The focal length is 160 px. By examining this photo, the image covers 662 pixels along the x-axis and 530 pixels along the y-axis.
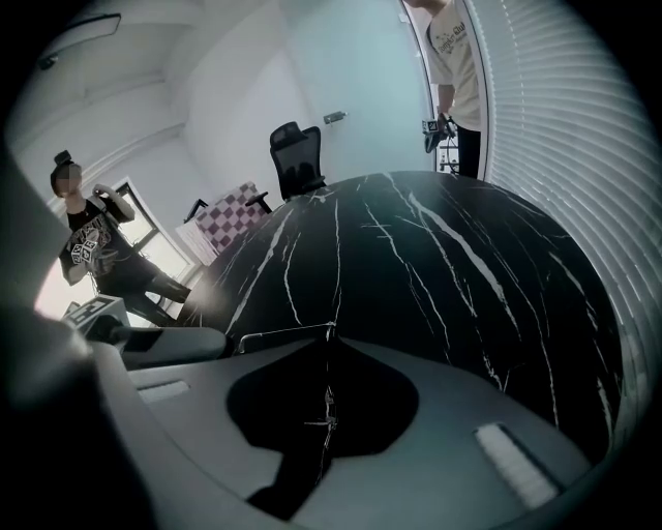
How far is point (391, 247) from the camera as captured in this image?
0.214m

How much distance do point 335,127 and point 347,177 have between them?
0.515 metres

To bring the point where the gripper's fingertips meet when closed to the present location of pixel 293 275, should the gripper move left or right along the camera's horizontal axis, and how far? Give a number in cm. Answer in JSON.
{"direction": "left", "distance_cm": 4.9}

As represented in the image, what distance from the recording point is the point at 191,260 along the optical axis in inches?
89.75

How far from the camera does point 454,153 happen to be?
1067 mm

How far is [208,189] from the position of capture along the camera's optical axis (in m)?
2.270

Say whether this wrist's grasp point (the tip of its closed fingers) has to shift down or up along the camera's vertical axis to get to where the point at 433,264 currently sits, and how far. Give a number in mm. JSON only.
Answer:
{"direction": "up", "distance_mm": 50}

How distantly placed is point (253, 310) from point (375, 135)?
1669 mm

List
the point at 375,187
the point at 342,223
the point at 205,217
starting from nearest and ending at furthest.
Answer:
the point at 342,223 → the point at 375,187 → the point at 205,217

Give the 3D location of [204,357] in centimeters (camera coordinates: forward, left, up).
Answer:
(7.6, 8.2, -6.3)

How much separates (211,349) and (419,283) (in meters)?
0.201

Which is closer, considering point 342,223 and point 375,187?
point 342,223

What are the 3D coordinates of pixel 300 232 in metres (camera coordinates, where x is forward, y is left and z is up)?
(0.328, 0.063, 0.064)

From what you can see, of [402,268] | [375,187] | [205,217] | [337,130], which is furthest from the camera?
[337,130]

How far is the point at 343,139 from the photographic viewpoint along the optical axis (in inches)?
50.50

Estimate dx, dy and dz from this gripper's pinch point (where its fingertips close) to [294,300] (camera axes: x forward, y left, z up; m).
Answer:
(0.096, 0.040, 0.001)

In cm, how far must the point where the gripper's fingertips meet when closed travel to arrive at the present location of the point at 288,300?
11.0

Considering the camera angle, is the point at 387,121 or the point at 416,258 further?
the point at 387,121

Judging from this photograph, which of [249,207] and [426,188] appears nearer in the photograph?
[426,188]

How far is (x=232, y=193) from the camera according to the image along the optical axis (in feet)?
3.734

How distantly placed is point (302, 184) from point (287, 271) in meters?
1.314

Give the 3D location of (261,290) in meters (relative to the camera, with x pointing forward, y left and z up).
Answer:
(0.237, 0.110, -0.045)

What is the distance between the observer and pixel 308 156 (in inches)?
46.77

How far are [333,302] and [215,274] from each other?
316 millimetres

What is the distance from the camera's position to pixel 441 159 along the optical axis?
3.825ft

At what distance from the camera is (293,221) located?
0.386 m

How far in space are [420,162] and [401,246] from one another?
1581mm
